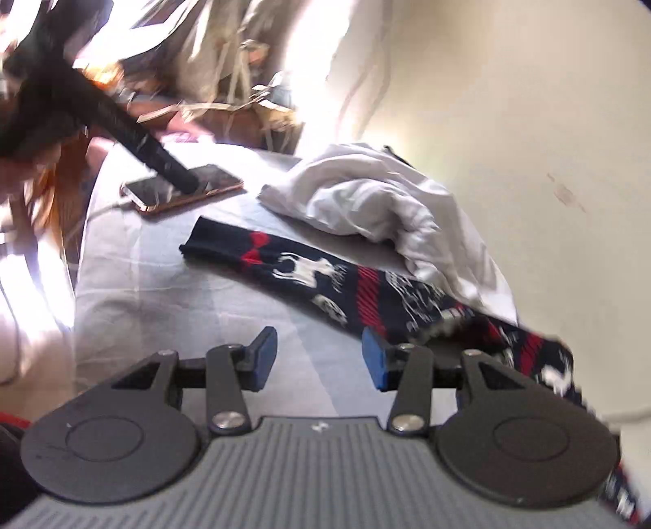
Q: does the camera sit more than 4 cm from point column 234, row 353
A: yes
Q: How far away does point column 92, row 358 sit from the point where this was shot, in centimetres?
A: 15 cm
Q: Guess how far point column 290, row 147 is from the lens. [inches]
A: 33 in
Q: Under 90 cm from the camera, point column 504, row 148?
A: yes
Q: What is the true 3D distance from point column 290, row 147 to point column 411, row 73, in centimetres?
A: 40 cm
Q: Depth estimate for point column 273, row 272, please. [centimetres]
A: 26 cm
